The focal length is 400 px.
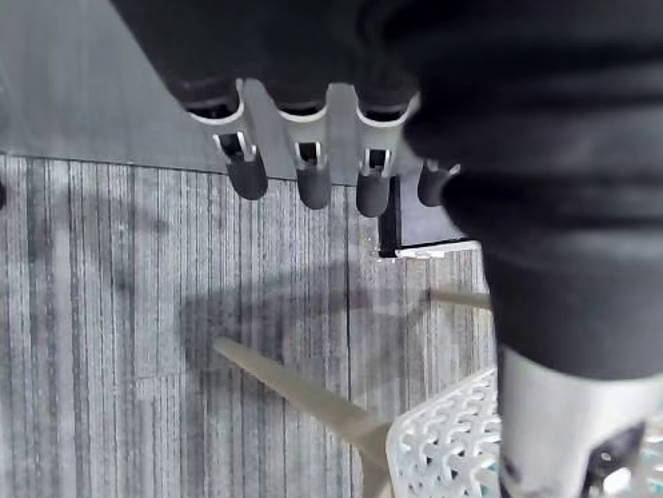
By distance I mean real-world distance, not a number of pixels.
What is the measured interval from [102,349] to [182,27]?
530 mm

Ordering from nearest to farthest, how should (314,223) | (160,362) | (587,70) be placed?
(587,70), (160,362), (314,223)

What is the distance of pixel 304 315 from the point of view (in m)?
0.641

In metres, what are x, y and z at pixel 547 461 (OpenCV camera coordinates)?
(0.036, 0.035, 0.062)

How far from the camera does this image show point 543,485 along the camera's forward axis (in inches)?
2.54

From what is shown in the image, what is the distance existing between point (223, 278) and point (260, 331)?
3.82 inches

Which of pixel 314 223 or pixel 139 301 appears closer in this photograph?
pixel 139 301

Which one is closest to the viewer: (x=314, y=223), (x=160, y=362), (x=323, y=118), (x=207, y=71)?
(x=207, y=71)

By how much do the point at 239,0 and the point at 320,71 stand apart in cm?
1.8

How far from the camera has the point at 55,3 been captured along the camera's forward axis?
0.207 metres

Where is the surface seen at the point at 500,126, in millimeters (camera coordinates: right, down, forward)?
(20, -15, 48)

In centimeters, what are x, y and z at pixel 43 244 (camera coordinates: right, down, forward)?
(-33.2, -0.3, 49.5)

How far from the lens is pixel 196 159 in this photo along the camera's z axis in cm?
51.9

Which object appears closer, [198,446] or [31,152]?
[31,152]

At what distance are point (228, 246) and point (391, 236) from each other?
10.23 inches

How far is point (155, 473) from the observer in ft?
1.727

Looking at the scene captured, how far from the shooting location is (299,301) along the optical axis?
63.7 centimetres

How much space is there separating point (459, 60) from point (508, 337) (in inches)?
1.58

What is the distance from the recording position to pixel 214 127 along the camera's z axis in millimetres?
139

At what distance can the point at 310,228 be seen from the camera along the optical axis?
2.149ft

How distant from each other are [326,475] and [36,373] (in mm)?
431

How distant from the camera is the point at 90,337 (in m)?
0.507
